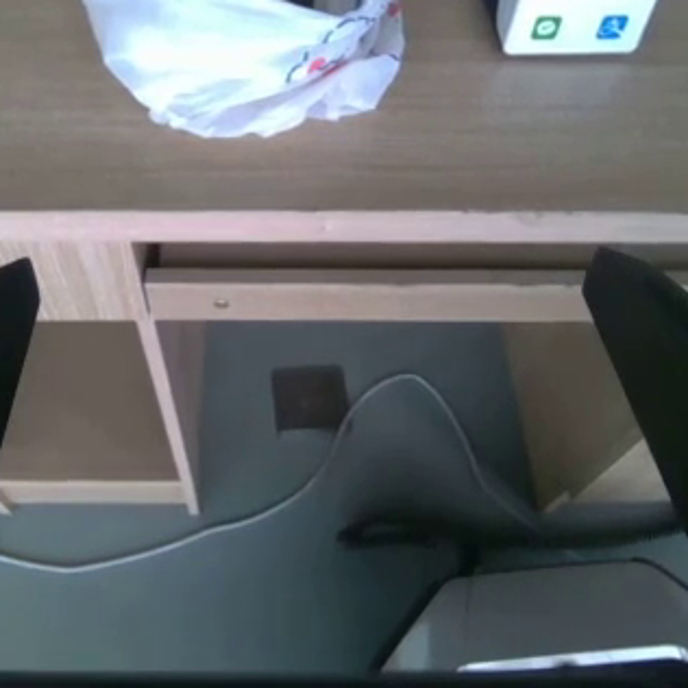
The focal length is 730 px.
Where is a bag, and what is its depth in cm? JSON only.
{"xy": [238, 64], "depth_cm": 41.4}
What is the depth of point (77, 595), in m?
0.97
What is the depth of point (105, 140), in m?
0.45
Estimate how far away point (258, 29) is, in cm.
40.4
